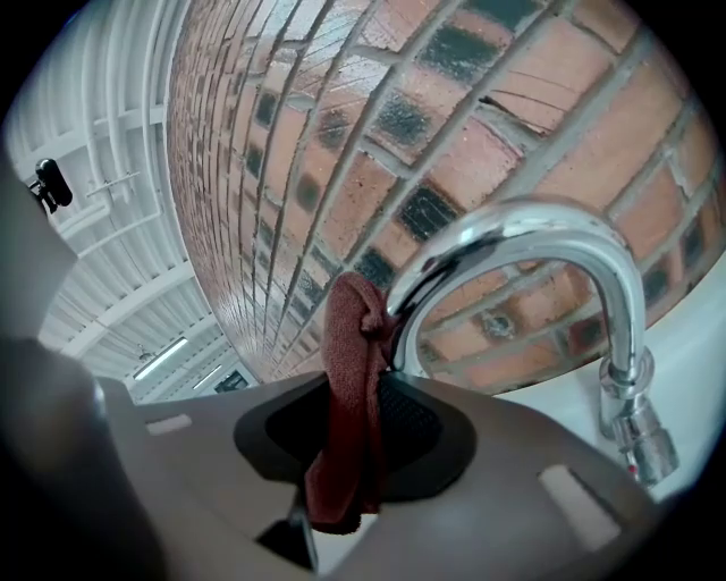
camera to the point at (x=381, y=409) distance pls About 88 mm
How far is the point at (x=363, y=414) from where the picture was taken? About 84 mm
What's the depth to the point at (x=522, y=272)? About 108 mm
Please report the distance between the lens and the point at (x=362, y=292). About 97 mm
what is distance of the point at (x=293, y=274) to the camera About 279 mm
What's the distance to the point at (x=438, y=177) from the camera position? About 110 mm
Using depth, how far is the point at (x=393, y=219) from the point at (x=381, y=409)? About 146 mm
